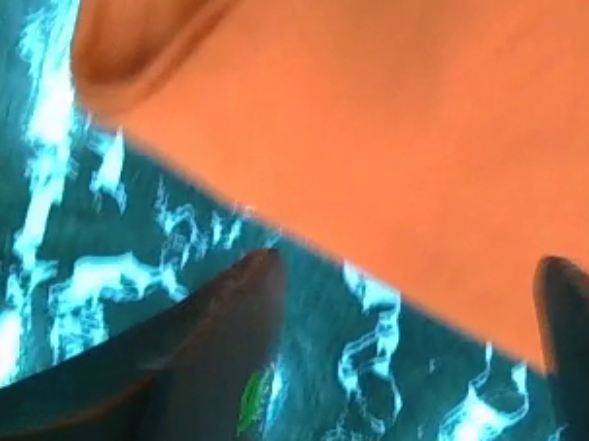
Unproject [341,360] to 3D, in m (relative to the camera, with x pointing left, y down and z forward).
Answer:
(-0.017, 0.048, 0.264)

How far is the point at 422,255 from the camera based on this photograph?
0.230 metres

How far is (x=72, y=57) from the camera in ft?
0.631

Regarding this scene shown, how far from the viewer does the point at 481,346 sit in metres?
0.261

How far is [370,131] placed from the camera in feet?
0.684

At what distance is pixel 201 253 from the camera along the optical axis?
241 mm

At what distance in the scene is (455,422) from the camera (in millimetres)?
280

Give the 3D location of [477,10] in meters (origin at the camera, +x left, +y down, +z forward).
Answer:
(-0.047, -0.054, 0.189)

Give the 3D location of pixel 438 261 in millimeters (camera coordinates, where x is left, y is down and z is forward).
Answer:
(-45, 13, 231)

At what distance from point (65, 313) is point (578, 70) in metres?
0.173

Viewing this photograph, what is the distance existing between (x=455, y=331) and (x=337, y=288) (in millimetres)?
45

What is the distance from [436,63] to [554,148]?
0.045m

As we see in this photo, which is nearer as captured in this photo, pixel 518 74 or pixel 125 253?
pixel 518 74

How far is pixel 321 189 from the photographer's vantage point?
0.218 meters

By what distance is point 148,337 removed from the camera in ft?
0.340

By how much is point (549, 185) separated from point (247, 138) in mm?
89

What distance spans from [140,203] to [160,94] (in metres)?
0.046

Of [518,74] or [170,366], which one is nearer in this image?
[170,366]

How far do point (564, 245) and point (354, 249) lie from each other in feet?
0.217

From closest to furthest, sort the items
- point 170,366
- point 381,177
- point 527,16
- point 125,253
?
point 170,366
point 527,16
point 381,177
point 125,253

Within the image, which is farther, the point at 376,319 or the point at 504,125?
the point at 376,319

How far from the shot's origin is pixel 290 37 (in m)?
0.192

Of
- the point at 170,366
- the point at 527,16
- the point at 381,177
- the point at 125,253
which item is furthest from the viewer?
the point at 125,253
